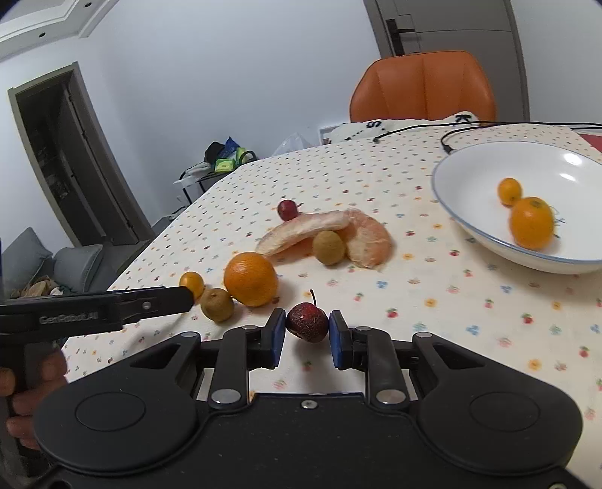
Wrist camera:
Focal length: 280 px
The big orange located at 249,277 is approximately 4.1 centimetres in width.
The depth at the white plate is 22.4 centimetres.
In this image, the depth of the big orange located at 249,277 is roughly 19.0 centimetres.
